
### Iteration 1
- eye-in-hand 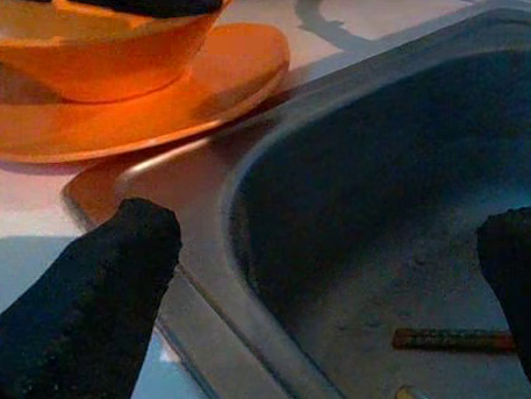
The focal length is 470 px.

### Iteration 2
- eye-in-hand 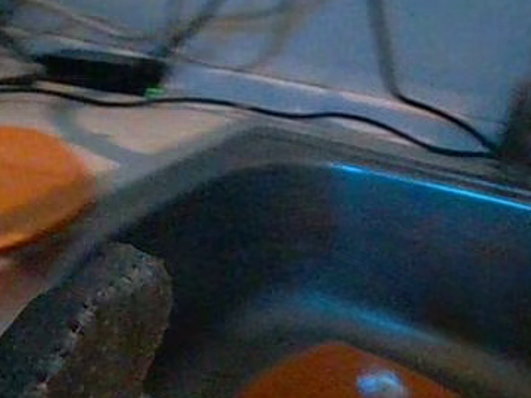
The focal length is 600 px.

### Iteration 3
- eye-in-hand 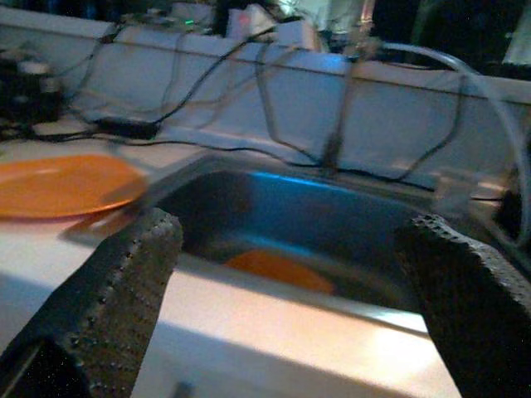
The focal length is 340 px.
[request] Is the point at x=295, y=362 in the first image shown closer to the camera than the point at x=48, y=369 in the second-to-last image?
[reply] No.

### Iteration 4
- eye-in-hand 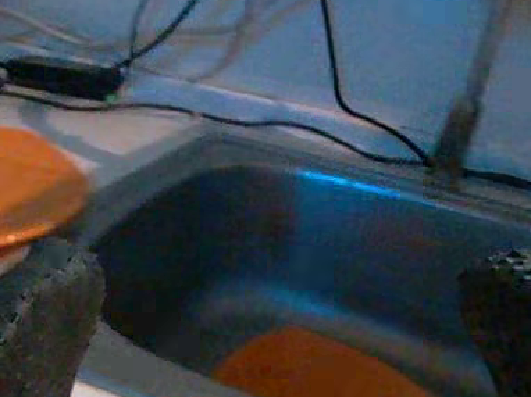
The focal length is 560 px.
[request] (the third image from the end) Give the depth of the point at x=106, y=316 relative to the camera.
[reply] 3.1 inches.
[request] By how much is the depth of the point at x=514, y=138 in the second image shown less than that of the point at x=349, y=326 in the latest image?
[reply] 3.9 inches.
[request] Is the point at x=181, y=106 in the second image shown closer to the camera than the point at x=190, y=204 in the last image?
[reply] No.
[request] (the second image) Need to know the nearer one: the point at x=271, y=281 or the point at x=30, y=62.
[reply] The point at x=271, y=281.
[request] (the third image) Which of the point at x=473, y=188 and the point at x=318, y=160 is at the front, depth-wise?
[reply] The point at x=473, y=188.
